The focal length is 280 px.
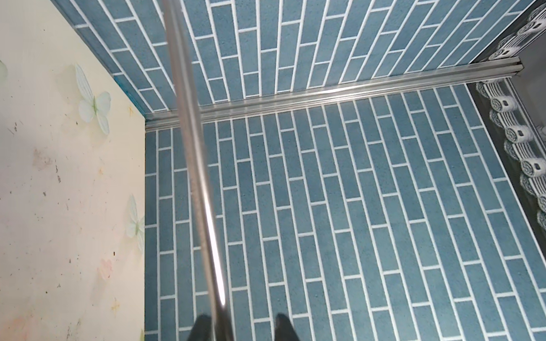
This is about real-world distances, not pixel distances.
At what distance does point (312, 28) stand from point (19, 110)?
481mm

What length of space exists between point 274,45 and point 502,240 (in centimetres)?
61.4

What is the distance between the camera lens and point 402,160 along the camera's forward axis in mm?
712

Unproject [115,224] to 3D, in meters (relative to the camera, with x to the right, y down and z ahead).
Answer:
(-0.279, 0.089, 0.470)

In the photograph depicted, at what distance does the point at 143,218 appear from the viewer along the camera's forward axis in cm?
59.2

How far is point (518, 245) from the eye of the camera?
65.7 centimetres

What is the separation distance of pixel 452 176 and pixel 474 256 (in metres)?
0.163

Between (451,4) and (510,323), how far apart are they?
1.905 ft

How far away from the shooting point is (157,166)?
0.706 metres

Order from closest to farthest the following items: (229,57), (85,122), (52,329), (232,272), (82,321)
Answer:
(52,329) → (82,321) → (85,122) → (229,57) → (232,272)

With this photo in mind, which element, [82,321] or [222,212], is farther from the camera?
[222,212]

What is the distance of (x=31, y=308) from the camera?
274 millimetres

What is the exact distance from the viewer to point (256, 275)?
24.94 inches

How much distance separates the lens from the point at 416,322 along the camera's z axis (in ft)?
2.008

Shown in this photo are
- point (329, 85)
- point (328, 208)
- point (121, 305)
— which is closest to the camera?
point (121, 305)

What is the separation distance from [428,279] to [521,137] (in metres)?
0.394

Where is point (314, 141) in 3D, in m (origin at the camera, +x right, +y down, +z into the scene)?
(0.101, -0.068, 0.726)

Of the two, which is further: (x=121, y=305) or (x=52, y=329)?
(x=121, y=305)

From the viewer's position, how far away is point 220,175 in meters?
0.700

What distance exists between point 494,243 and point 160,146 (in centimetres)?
79.5

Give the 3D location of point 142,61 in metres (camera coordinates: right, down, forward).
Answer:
(-0.267, -0.207, 0.542)

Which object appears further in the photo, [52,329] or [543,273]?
[543,273]

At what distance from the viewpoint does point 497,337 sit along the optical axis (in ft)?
1.991
